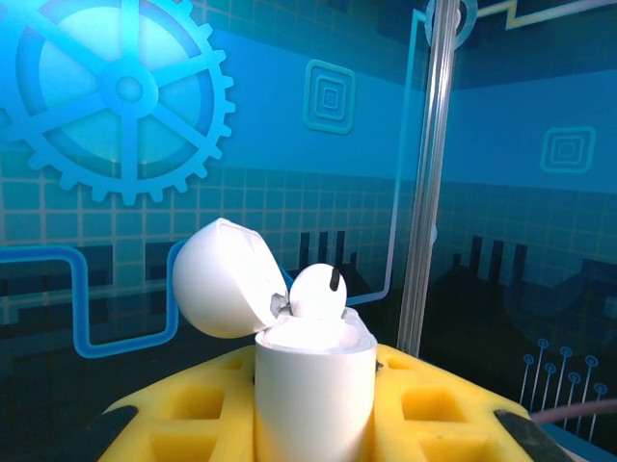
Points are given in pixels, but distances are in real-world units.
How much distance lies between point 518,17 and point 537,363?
634 mm

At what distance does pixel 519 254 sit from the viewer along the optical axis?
696 millimetres

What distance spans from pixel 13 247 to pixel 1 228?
0.080 ft

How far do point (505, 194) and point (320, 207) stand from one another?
1.167 feet

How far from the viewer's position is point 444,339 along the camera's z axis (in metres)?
0.83

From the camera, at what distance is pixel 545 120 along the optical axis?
0.65 metres

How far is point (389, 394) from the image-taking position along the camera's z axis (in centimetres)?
6.4

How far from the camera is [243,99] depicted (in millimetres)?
564

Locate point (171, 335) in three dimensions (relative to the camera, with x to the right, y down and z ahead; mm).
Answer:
(-201, 154, 548)

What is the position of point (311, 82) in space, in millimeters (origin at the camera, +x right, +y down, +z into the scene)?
(6, -251, 633)

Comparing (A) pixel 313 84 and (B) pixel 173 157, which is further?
(A) pixel 313 84

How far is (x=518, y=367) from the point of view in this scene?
70.3 cm

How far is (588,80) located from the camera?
1.972ft

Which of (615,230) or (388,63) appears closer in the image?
(615,230)

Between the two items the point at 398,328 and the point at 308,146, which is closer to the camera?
the point at 308,146

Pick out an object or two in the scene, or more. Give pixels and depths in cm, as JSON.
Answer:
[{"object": "case", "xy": [313, 385], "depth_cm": 5.6}]

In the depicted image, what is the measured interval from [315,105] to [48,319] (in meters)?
0.50

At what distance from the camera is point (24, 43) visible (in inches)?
15.77
